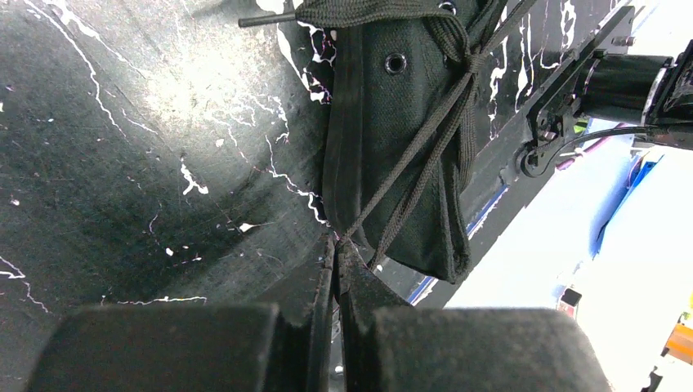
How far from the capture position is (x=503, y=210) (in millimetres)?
349

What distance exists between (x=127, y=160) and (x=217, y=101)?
4.0 cm

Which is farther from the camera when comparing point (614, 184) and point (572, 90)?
point (614, 184)

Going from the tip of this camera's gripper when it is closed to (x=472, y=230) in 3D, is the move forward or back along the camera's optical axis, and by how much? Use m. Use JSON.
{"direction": "forward", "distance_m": 0.172}

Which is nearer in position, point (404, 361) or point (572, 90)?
point (404, 361)

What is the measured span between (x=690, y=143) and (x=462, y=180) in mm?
280

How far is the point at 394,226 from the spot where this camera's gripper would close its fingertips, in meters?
0.028

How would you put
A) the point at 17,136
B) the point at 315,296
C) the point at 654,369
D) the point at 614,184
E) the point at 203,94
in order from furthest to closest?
the point at 654,369 > the point at 614,184 > the point at 203,94 > the point at 17,136 > the point at 315,296

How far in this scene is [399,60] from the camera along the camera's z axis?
0.451 ft

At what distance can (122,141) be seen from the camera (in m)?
0.123

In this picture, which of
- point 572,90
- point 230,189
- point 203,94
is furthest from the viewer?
point 572,90

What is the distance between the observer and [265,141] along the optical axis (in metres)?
0.158

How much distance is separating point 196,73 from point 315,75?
54 millimetres

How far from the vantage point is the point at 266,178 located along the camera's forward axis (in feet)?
0.543

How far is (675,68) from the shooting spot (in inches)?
11.78

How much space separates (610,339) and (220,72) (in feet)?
4.113

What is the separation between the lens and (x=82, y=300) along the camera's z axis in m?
0.132

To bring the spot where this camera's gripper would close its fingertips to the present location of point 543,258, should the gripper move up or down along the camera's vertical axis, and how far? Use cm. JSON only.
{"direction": "down", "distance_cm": 6.6}

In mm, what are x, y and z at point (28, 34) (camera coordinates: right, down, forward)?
(-89, -47, 99)

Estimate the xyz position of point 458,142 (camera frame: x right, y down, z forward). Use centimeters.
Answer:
(5.0, -2.4, 14.8)

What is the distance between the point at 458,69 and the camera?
142mm

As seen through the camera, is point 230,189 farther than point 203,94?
Yes

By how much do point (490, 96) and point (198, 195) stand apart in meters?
0.221

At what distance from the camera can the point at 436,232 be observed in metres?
0.159

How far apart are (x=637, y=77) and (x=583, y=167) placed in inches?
7.42

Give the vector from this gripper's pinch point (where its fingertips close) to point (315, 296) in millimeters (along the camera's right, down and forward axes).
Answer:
(-3, 5, -67)

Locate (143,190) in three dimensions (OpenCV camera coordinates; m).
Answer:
(-0.075, -0.003, 0.133)
